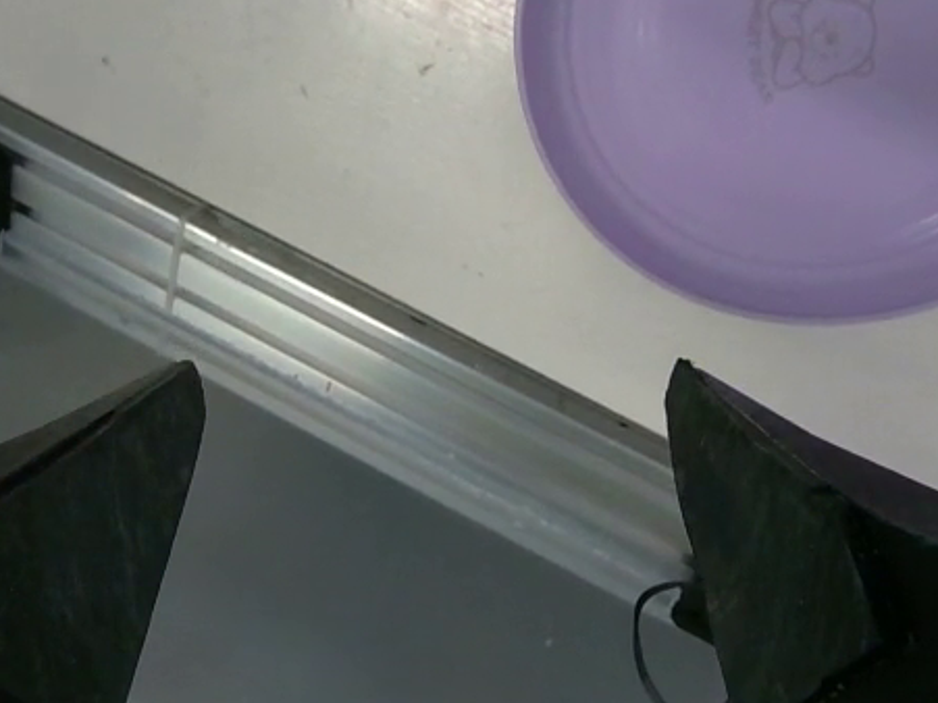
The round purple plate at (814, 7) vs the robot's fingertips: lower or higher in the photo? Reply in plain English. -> In the photo, the round purple plate at (814, 7) appears higher than the robot's fingertips.
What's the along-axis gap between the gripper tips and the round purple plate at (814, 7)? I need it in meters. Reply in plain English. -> About 0.164 m, forward only.
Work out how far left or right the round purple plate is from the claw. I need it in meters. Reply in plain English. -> Should be 0.123 m to the right.
